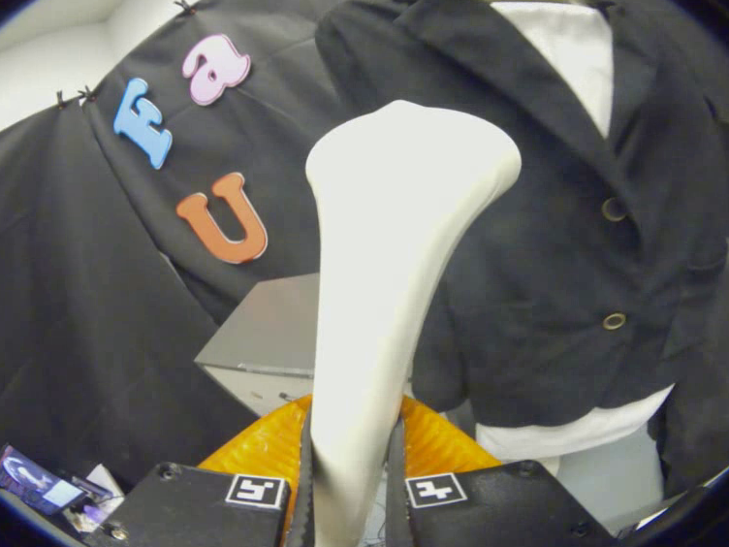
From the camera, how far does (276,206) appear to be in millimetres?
784

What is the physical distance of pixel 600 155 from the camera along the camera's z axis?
164mm

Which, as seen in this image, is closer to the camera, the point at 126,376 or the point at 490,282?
the point at 490,282

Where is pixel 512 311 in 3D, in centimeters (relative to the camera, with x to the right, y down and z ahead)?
(14.0, 4.2, 27.0)

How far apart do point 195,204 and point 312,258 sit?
40.1 cm

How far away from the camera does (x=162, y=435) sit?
720 millimetres

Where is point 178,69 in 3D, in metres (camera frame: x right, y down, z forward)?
(-0.495, -0.631, 0.538)

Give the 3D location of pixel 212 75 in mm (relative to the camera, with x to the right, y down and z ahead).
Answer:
(-381, -579, 561)

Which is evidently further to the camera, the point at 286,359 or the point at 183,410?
the point at 183,410

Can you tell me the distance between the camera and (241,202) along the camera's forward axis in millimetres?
786

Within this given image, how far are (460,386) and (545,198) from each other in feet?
0.915

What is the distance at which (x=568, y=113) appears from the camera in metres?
0.158

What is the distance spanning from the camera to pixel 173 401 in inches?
31.74

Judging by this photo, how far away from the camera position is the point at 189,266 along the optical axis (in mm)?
901

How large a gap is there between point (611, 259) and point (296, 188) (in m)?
0.699

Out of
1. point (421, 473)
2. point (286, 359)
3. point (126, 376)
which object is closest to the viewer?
point (421, 473)

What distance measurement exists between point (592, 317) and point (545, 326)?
0.170ft

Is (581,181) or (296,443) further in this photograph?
(581,181)

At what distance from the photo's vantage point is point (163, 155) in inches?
27.79

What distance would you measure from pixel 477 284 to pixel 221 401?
1.087 meters

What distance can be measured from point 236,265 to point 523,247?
2.935 ft

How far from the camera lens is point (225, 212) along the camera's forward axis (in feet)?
2.665

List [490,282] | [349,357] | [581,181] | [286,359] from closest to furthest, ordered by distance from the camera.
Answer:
[349,357], [581,181], [490,282], [286,359]
